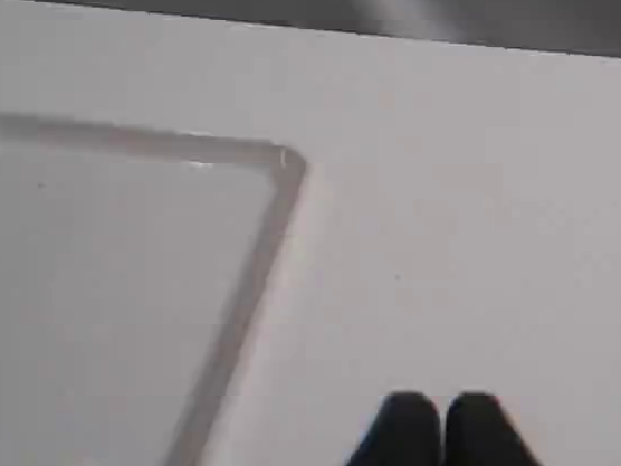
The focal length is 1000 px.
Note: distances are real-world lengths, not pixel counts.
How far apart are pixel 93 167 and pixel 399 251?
0.547 ft

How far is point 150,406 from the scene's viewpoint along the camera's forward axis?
38.2 centimetres

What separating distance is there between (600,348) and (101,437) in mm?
207

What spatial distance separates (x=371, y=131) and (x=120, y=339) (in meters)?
0.226

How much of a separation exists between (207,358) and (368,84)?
0.285 m

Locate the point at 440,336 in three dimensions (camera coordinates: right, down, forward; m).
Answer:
(0.055, 0.045, 0.423)

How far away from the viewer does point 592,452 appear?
0.368m

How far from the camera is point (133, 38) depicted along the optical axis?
2.214 feet

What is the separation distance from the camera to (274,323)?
427 millimetres

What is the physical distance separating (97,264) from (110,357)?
0.066m

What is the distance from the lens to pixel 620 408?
389 millimetres

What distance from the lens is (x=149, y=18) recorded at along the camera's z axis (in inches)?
27.86

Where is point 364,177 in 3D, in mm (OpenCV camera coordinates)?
(29, -30, 536)

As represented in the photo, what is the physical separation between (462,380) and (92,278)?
0.548 ft

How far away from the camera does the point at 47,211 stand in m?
0.491

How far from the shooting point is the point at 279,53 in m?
0.674

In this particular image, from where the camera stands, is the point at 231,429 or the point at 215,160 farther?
the point at 215,160

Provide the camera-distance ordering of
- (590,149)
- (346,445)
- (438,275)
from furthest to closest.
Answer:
(590,149) → (438,275) → (346,445)

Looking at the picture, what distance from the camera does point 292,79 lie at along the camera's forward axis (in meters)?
0.636

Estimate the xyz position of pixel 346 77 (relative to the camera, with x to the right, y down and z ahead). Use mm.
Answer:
(23, -99, 644)

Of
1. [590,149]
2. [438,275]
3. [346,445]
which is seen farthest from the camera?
[590,149]

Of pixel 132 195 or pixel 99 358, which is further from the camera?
pixel 132 195

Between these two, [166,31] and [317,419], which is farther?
[166,31]
